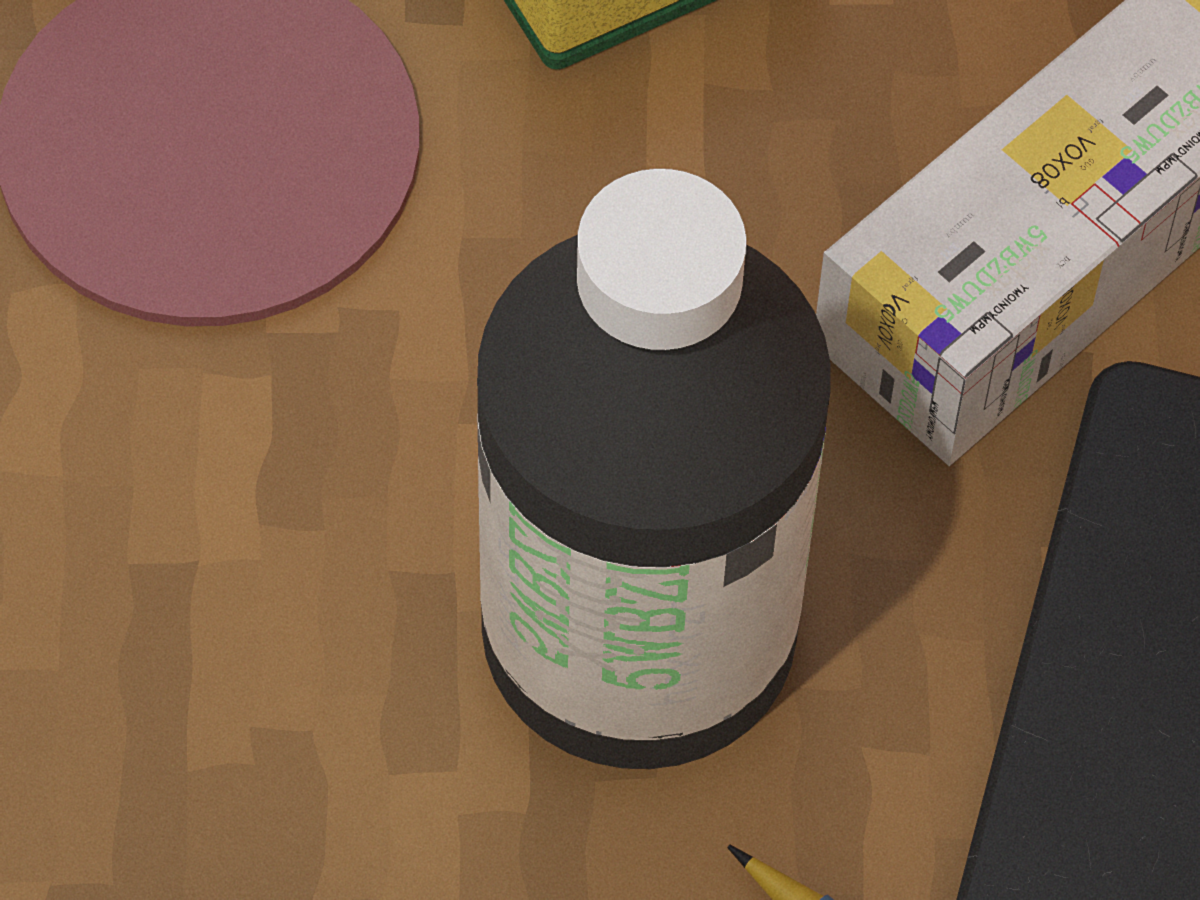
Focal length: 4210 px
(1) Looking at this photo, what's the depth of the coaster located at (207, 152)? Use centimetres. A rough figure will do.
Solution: 94 cm
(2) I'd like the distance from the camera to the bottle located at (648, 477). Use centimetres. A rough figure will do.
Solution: 77 cm
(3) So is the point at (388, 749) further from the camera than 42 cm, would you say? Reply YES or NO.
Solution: YES
